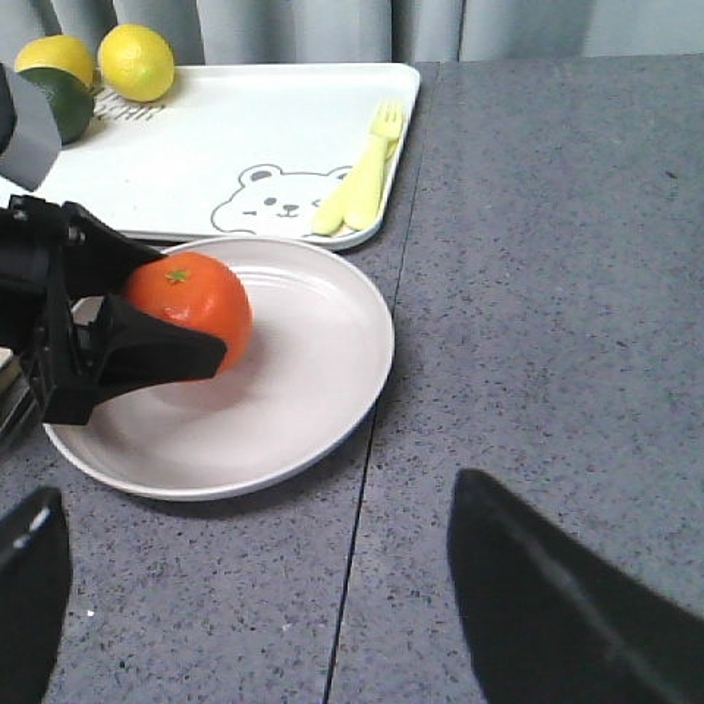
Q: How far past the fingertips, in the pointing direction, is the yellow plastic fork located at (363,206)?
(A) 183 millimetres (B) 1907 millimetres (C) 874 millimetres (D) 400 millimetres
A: D
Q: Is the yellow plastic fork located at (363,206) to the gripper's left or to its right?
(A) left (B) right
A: B
